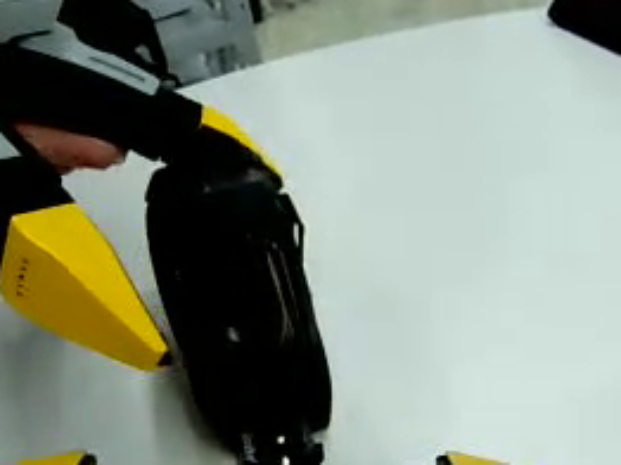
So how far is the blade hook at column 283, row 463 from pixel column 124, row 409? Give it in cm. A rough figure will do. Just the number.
8
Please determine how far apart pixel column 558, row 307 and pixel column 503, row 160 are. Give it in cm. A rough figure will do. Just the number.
13
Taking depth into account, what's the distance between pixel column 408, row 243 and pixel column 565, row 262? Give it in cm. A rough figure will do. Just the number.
8
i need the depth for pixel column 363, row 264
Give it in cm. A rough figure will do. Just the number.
25
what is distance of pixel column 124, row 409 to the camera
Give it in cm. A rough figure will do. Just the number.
19
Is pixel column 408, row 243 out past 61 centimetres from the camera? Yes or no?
no
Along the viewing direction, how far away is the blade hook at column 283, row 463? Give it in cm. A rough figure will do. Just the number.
16
